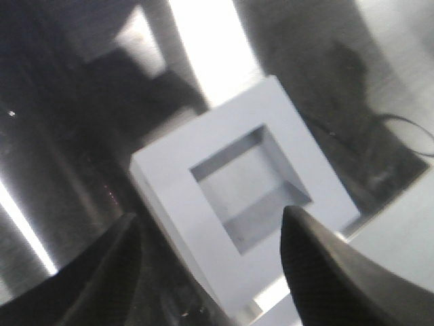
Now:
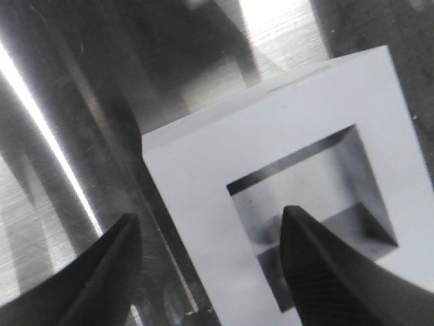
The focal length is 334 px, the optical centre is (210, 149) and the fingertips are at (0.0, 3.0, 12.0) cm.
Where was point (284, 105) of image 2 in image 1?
[217, 115]
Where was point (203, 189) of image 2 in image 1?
[173, 172]
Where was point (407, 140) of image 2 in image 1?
[301, 130]
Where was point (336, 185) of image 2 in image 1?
[266, 170]
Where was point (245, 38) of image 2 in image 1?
[196, 92]
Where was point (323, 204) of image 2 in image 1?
[261, 183]
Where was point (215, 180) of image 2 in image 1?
[179, 164]
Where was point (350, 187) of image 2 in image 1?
[276, 170]
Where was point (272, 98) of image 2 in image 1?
[208, 111]
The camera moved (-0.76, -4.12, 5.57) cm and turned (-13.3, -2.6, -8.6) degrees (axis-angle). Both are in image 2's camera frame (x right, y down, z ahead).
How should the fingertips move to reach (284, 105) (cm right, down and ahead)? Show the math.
Match in image 1: (217, 115)
Lens distortion: small
With the camera's turn undone = (217, 115) rotated by (13.3, 2.6, 8.6) degrees = (244, 36)
Parallax in y = 36 − 105 = -69 px
Pixels from centre = 36 − 149 = -113 px
Depth = (focal length × move down − pixels from centre × move ahead) ÷ parallax = (334 × (-4.12) − (-113) × 5.57) ÷ (-69) = (-1376.08 − (-629.41)) ÷ (-69) = -746.67 ÷ (-69) = 10.8 cm
Right of the camera = (x − centre x) × depth ÷ focal length = (284 − 210) × 10.8 ÷ 334 = 2.4 cm
Down from the camera = (y − centre y) × depth ÷ focal length = (105 − 149) × 10.8 ÷ 334 = -1.4 cm
From the fingertips = (right, down, depth) − fingertips = (2.4, -1.4, 10.8) − (0.0, 3.0, 12.0) = (2.4, -4.4, -1.2) cm
If I closed now, would that point be between the fingertips? no
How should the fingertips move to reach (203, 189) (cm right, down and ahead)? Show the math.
Match in image 1: (173, 172)
Lens distortion: small
With the camera's turn undone = (173, 172) rotated by (13.3, 2.6, 8.6) degrees = (191, 90)
Parallax in y = 90 − 189 = -99 px
Pixels from centre = 90 − 149 = -59 px
Depth = (focal length × move down − pixels from centre × move ahead) ÷ parallax = (334 × (-4.12) − (-59) × 5.57) ÷ (-99) = (-1376.08 − (-328.63)) ÷ (-99) = -1047.45 ÷ (-99) = 10.6 cm
Right of the camera = (x − centre x) × depth ÷ focal length = (203 − 210) × 10.6 ÷ 334 = -0.2 cm
Down from the camera = (y − centre y) × depth ÷ focal length = (189 − 149) × 10.6 ÷ 334 = 1.3 cm
From the fingertips = (right, down, depth) − fingertips = (-0.2, 1.3, 10.6) − (0.0, 3.0, 12.0) = (-0.2, -1.7, -1.4) cm
If I closed now, would that point be between the fingertips? no
